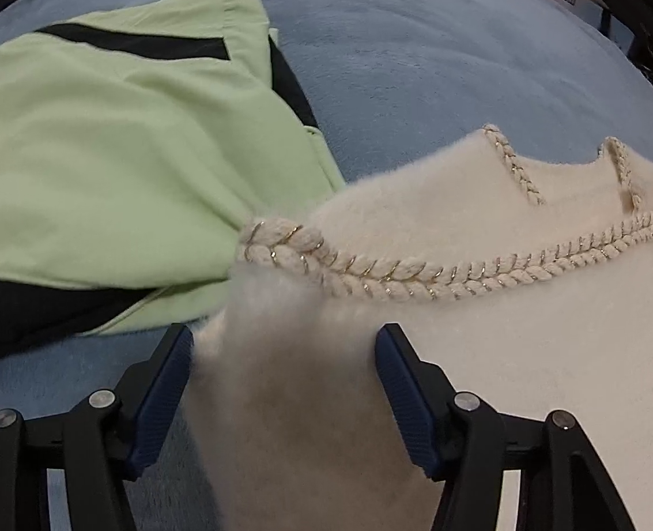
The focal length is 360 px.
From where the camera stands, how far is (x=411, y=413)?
8.2 centimetres

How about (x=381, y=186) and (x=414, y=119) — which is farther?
(x=414, y=119)

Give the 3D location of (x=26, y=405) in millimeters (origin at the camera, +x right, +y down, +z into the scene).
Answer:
(-146, 75, 120)

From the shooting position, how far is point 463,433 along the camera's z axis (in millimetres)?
70

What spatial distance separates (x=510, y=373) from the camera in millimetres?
142

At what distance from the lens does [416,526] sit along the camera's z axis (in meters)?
0.11

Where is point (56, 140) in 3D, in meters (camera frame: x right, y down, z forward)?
(-0.159, -0.073, 0.156)

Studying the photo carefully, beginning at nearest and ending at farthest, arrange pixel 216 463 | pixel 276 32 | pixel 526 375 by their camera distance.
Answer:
pixel 216 463
pixel 526 375
pixel 276 32

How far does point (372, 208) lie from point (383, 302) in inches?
1.69

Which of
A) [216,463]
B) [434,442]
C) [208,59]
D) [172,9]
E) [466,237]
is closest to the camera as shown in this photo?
[434,442]

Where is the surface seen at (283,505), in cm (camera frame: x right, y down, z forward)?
(-1.3, 9.1, 11.0)

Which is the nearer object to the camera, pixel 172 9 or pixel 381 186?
pixel 381 186

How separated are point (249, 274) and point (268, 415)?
5.3 cm

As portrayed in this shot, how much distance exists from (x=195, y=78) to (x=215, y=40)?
0.168 ft

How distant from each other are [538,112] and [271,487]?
35.0 centimetres

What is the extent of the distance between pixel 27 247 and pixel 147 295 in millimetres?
67

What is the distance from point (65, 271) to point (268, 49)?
0.613ft

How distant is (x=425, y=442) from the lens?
2.82 inches

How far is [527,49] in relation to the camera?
34.7cm

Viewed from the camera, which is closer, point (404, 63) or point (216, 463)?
point (216, 463)

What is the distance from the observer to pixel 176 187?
0.527 ft

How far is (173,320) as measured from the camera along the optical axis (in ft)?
0.50

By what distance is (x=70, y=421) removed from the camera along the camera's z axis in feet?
0.19
